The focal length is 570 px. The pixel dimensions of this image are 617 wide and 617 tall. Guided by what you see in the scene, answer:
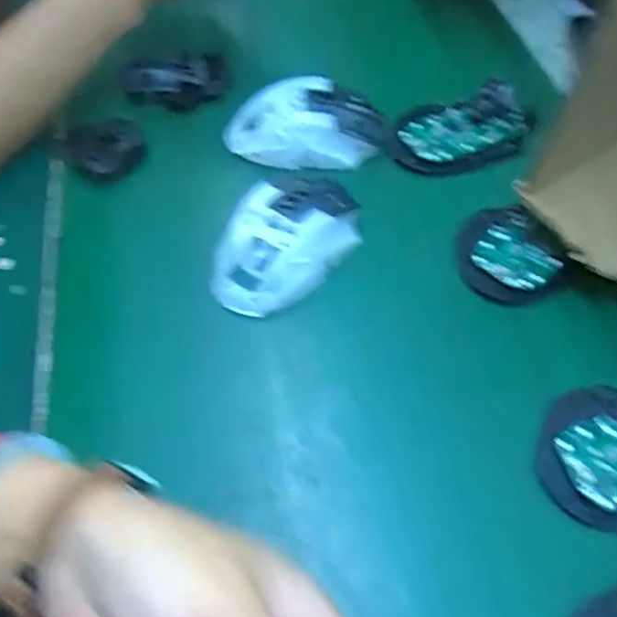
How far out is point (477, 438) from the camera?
313 millimetres

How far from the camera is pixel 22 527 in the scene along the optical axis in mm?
209

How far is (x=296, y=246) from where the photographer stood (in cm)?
34.7

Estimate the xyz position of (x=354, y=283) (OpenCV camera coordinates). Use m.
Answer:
(0.030, -0.016, 0.369)

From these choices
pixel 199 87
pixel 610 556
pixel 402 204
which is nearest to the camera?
pixel 610 556

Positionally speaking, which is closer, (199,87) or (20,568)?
(20,568)

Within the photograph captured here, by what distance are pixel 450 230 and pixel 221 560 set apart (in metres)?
0.27

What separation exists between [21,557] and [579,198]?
0.35 m

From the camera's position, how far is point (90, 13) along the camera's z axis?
426 millimetres

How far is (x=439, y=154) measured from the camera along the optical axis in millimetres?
423

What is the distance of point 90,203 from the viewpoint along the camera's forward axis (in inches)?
16.64

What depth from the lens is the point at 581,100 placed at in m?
0.28

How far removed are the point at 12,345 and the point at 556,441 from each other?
2.187 ft

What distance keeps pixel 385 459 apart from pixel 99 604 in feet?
0.54

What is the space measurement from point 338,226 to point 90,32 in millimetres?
267

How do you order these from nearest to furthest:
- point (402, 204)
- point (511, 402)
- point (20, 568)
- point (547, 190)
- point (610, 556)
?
point (20, 568)
point (610, 556)
point (511, 402)
point (547, 190)
point (402, 204)

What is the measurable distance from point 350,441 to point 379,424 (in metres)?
0.02

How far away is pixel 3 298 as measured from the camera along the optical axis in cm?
66.2

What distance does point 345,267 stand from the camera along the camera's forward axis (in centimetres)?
36.9

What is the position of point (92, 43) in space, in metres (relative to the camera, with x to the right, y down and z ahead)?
(-0.176, -0.217, 0.466)

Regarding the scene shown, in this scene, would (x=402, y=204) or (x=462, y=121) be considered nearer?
(x=402, y=204)

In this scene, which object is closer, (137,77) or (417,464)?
(417,464)

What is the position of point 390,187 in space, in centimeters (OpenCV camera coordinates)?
(5.8, -8.6, 40.5)
